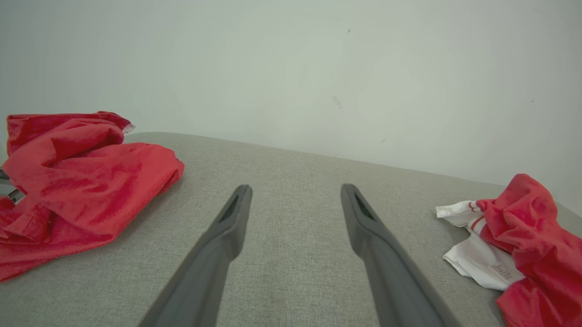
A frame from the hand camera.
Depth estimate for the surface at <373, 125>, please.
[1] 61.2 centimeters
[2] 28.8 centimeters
1
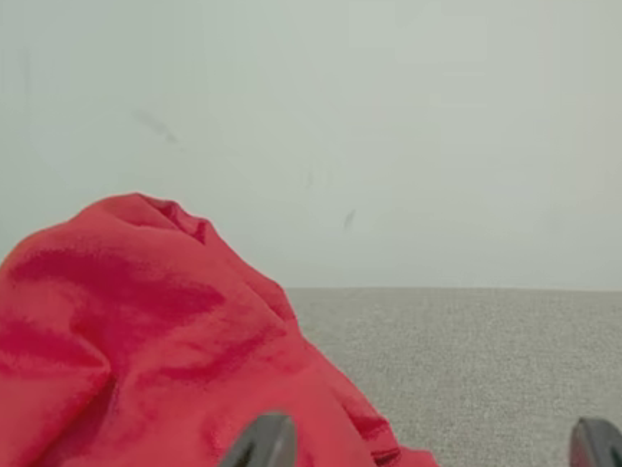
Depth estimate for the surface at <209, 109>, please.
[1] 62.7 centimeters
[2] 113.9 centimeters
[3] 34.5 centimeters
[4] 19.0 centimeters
1
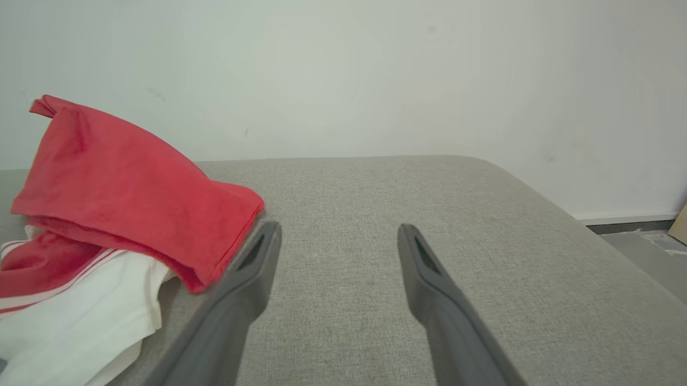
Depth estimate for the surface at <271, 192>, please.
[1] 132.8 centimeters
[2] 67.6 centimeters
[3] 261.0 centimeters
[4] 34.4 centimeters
4
